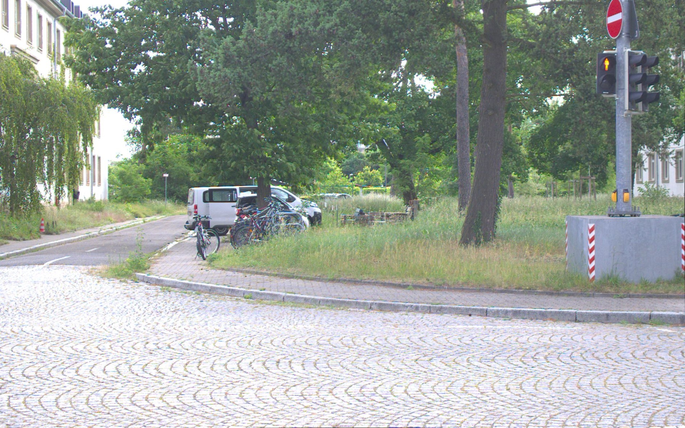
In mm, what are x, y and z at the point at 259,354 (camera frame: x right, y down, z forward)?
(-748, 1336, 11322)

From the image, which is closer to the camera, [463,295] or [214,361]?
[214,361]

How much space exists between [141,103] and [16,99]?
12840mm

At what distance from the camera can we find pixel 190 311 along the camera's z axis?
16.1m

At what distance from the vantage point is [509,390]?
9.33 m

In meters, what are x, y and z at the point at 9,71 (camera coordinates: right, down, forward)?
(-12.56, -5.22, 46.36)

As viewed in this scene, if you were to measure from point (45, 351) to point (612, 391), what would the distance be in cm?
542

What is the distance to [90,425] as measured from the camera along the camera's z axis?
8.12 meters

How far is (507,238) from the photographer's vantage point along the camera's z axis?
2589 centimetres

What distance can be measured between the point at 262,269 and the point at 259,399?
1317cm

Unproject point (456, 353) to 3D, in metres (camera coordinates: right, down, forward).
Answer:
(1.08, 1.32, 11.33)

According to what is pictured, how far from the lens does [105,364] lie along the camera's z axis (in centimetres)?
1061

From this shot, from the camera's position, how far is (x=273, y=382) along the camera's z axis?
9.69m

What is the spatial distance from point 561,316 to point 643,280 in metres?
2.37

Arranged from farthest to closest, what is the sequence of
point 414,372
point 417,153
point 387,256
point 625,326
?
point 417,153
point 387,256
point 625,326
point 414,372

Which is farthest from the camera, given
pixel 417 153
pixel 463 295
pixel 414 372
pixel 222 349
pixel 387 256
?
pixel 417 153

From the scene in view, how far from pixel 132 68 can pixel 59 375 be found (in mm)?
27540

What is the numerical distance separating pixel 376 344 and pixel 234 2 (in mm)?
23580

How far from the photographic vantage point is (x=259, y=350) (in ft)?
37.8

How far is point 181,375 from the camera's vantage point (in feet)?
33.3

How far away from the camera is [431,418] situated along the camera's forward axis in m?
8.22

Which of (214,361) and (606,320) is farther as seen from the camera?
(606,320)

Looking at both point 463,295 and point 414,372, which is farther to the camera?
point 463,295
